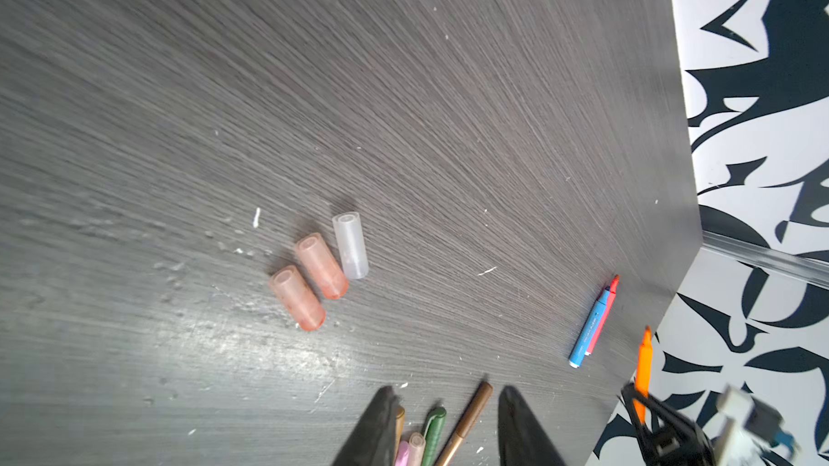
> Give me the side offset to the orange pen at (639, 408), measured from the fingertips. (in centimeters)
right: 26.0 centimeters
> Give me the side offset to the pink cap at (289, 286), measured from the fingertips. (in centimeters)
left: 8.1 centimeters
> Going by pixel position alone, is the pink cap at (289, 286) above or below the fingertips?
above
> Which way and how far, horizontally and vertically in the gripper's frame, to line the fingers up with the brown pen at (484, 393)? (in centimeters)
right: 4.5 centimeters, down: 20.1 centimeters
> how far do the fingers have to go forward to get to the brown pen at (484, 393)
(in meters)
around 0.156 meters
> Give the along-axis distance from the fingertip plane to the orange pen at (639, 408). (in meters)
around 0.199 meters
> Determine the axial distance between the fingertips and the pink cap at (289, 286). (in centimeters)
around 7.1 centimeters
